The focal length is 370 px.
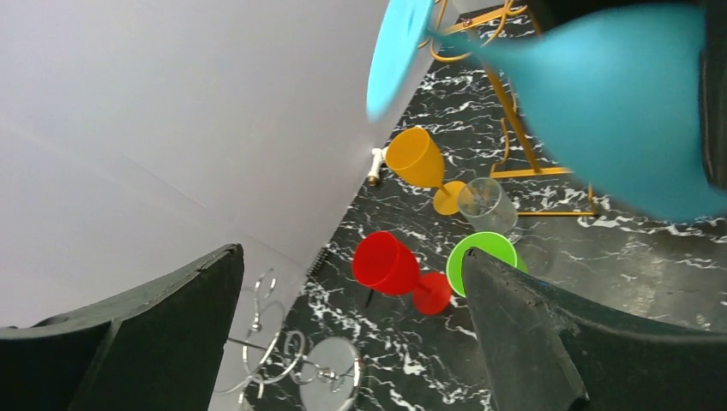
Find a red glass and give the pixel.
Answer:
(385, 260)

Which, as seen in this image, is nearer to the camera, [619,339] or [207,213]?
[619,339]

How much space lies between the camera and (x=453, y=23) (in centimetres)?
101.0

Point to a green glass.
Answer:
[492, 242]

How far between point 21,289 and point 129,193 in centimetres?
20.4

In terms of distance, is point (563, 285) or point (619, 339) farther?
point (563, 285)

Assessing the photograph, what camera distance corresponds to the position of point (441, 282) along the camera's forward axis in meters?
0.632

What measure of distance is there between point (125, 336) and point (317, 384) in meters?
0.661

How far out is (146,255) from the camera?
25.41 inches

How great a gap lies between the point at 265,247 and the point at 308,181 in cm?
17.0

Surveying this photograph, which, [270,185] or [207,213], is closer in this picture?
[207,213]

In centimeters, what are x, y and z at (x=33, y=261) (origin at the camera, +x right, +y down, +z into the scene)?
(-48.7, 7.9, 55.1)

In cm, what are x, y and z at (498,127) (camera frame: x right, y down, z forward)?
(27.9, -16.1, 72.7)

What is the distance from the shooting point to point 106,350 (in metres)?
0.068

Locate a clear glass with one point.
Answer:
[484,201]

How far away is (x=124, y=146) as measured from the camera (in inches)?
23.45

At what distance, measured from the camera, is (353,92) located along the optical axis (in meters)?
0.852

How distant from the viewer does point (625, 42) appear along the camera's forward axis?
0.139 meters

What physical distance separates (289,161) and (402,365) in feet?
1.488

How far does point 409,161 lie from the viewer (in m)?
0.645
